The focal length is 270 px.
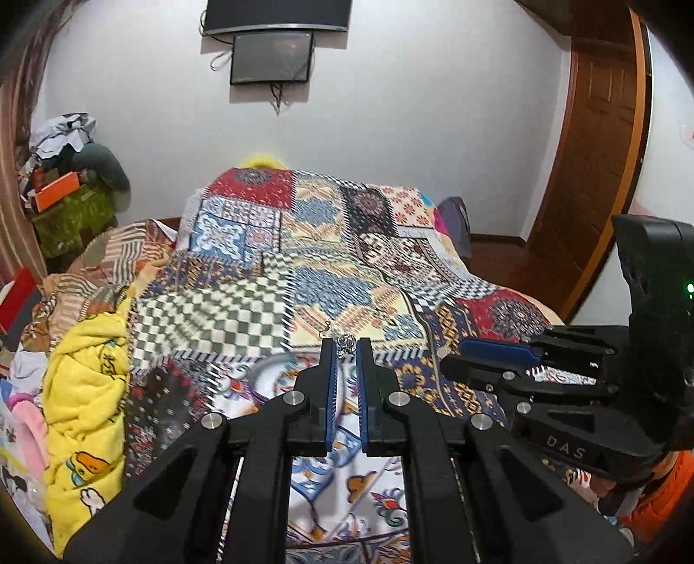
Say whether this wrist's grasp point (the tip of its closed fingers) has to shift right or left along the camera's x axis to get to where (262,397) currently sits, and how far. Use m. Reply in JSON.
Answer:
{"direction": "left", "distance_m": 0.081}

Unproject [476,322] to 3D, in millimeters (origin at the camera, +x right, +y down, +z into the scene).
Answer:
(191, 64, 362)

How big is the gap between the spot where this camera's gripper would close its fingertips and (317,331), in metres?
0.195

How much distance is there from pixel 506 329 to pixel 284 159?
1.359 m

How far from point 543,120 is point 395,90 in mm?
1253

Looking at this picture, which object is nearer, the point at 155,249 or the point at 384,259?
the point at 384,259

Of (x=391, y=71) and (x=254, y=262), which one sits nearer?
(x=254, y=262)

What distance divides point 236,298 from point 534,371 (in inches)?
15.79

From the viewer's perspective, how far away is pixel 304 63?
958 millimetres

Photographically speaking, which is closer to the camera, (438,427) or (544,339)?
(438,427)

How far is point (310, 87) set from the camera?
3.614 feet

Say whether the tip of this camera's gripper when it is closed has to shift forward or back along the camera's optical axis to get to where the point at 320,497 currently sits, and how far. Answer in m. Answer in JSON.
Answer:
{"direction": "forward", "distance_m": 0.038}

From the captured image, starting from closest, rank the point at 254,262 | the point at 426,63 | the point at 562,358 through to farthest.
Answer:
the point at 562,358 < the point at 254,262 < the point at 426,63

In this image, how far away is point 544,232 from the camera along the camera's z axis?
1.691 m

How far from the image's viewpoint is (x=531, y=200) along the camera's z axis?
70.27 inches

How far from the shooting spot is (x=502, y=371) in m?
0.124

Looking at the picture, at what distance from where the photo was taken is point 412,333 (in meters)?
0.326

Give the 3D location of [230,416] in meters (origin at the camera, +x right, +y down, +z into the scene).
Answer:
(-0.119, 0.139, 0.226)

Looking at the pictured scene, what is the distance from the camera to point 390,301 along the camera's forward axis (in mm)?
378

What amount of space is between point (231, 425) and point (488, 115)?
1.919m

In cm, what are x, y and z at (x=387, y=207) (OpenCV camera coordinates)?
(11.7, -21.4, 76.4)

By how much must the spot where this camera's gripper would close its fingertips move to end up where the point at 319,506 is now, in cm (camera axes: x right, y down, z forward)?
(-2.3, 15.4, 3.0)

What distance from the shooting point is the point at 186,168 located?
1.206 m

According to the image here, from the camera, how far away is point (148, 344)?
28.9 centimetres

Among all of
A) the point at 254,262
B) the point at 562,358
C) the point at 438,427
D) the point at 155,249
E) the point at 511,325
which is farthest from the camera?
the point at 155,249

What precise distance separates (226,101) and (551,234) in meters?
2.348

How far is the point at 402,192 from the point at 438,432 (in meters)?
0.856
